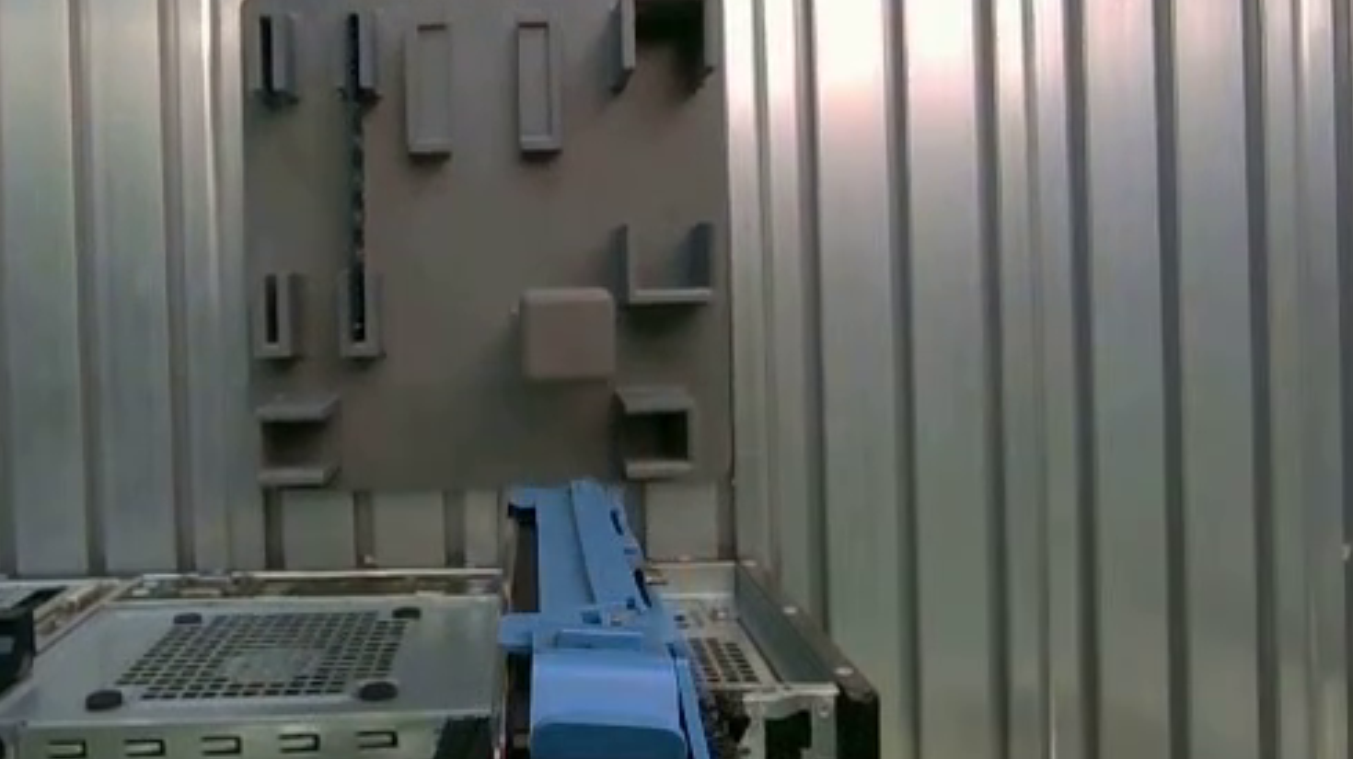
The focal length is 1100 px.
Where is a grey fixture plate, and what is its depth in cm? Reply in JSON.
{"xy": [484, 191], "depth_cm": 46.5}
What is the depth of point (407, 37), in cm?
45.7
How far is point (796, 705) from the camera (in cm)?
31.3
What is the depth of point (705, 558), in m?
0.476
